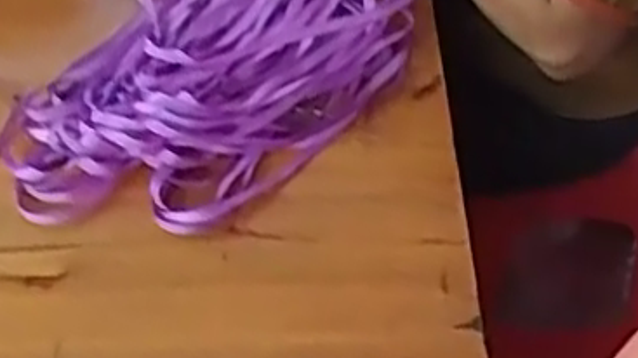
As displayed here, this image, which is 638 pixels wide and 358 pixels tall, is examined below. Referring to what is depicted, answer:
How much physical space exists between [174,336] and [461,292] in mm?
204

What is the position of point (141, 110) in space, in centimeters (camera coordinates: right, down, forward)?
(-13.8, -5.4, 83.5)

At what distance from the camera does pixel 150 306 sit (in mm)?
750

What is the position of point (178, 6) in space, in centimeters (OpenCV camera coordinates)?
(-12.5, -15.5, 94.4)

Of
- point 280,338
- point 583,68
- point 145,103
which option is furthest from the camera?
point 583,68

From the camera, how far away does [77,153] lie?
2.720ft

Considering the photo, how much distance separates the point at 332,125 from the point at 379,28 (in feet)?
0.394

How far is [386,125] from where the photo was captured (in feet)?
2.871

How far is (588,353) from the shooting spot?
55.49 inches

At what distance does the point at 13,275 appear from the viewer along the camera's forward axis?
771 millimetres

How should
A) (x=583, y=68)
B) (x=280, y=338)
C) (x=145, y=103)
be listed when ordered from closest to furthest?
(x=280, y=338), (x=145, y=103), (x=583, y=68)

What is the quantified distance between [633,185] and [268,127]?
50.3cm

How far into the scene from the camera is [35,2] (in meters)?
1.056

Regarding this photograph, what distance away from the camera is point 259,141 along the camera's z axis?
2.776 ft

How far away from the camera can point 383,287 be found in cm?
76.4

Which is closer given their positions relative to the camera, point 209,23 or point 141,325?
point 141,325

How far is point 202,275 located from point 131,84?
197mm

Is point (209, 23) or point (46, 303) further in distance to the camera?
point (209, 23)

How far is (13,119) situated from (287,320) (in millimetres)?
296

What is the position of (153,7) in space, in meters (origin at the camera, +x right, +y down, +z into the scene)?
(-0.148, -0.155, 0.960)

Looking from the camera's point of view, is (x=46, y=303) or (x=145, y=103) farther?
(x=145, y=103)

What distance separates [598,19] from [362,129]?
0.227 meters

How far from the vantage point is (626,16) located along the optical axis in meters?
0.882
